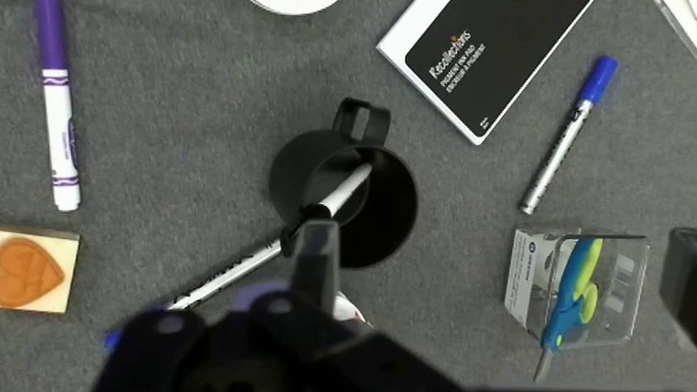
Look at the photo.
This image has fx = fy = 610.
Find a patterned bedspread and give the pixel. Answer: Not visible
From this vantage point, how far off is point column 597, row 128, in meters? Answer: 0.56
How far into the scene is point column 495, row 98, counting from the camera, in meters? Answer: 0.50
